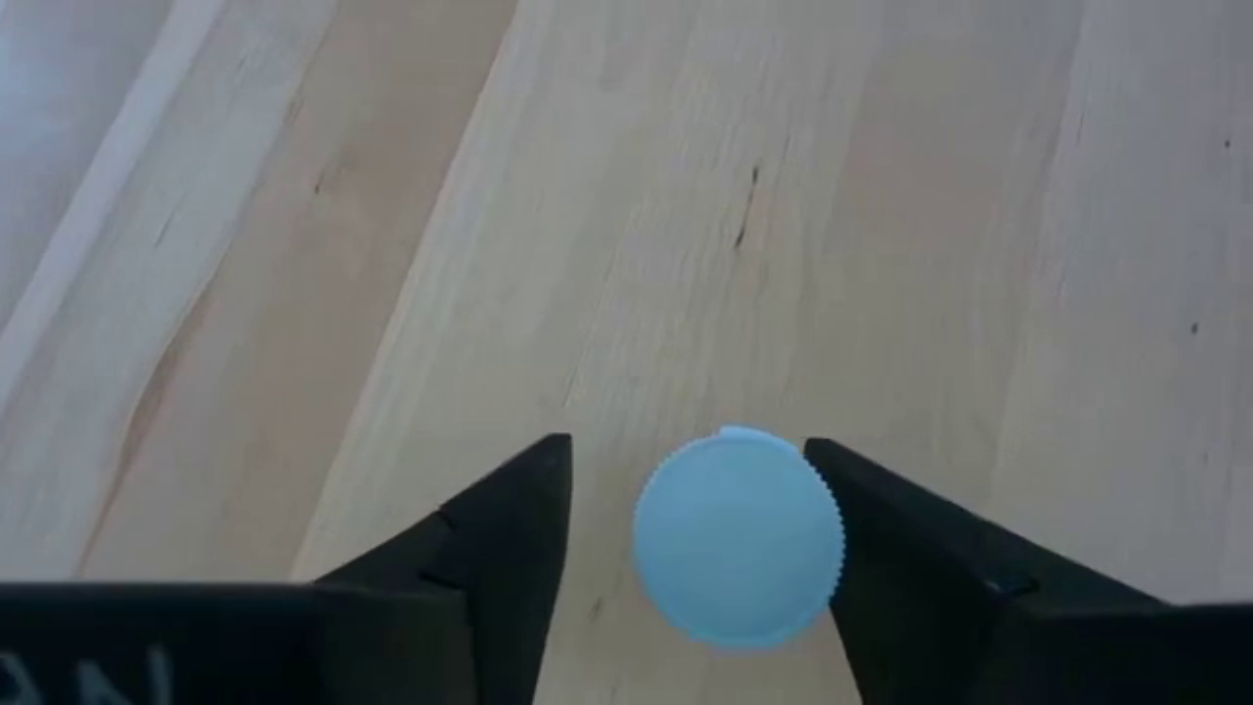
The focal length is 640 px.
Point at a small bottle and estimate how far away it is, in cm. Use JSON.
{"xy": [739, 537], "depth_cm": 7.8}
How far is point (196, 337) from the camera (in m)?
0.154
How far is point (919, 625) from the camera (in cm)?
7.0
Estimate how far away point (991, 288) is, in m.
0.144
